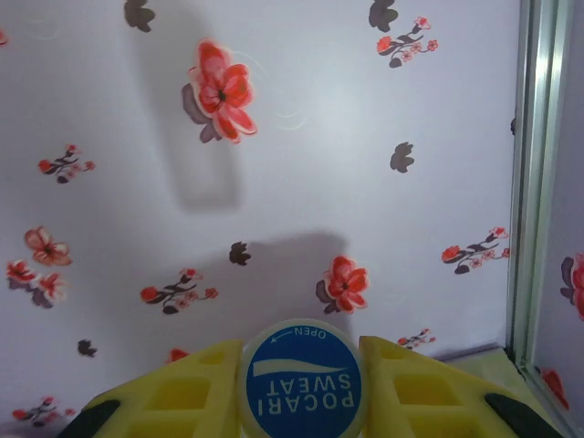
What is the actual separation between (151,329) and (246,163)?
0.339 m

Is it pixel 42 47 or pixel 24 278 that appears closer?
pixel 42 47

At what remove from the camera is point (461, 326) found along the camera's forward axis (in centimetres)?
62.9

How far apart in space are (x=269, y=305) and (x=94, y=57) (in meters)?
0.417

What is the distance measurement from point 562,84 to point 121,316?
69.3 centimetres

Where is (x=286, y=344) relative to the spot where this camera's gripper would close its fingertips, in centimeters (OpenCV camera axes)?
(-0.4, -1.0, -1.8)

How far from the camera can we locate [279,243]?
530 millimetres

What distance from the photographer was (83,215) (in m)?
0.491

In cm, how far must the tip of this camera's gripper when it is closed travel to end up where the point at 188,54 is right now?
40.1

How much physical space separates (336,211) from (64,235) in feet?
1.283

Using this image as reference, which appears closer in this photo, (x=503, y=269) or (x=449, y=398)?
(x=449, y=398)

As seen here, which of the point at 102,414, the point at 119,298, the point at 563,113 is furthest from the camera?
the point at 119,298

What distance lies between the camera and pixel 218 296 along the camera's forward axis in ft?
1.866

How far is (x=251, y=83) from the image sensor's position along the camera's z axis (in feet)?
1.378

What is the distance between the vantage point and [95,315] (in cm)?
57.4

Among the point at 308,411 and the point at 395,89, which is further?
the point at 395,89

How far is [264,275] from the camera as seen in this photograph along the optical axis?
0.555 metres

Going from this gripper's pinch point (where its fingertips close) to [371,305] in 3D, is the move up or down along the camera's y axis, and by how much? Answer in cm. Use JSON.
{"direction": "down", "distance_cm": 10.7}

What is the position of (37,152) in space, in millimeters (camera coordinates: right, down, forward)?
(-326, -85, 446)

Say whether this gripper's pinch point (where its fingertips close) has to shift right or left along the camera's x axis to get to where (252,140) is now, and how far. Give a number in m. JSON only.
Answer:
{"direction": "left", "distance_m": 0.056}

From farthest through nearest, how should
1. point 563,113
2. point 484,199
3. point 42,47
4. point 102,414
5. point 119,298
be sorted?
1. point 119,298
2. point 484,199
3. point 563,113
4. point 42,47
5. point 102,414

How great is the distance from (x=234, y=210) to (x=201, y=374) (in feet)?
1.427

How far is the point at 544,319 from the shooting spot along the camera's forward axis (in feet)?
1.879

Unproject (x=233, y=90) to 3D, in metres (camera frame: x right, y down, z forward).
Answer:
(-0.073, -0.154, 0.423)

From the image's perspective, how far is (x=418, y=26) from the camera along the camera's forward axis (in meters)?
0.400

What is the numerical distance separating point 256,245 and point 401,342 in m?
0.330

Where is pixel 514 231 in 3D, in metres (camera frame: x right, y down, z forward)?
(0.333, 0.018, 0.535)
